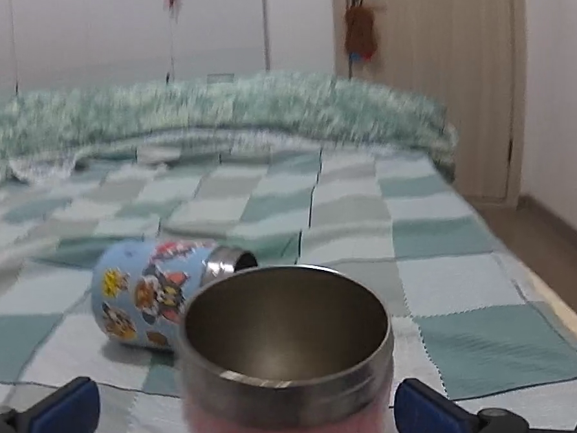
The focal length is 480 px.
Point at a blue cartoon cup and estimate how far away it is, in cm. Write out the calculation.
Location: (145, 282)
Edge pixels: (172, 348), (175, 240)
Size in the image = sqrt((175 - 172)**2 + (348 - 240)**2) = 108 px
Real size ~ 7.7 cm
Distance from the camera = focal length * real size / size in the image = 480 * 7.7 / 108 = 34.2 cm
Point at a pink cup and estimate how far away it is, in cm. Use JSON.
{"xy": [285, 352], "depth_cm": 18.5}
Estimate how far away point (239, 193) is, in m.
0.748
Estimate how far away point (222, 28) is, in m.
1.977
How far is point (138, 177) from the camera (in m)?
0.866
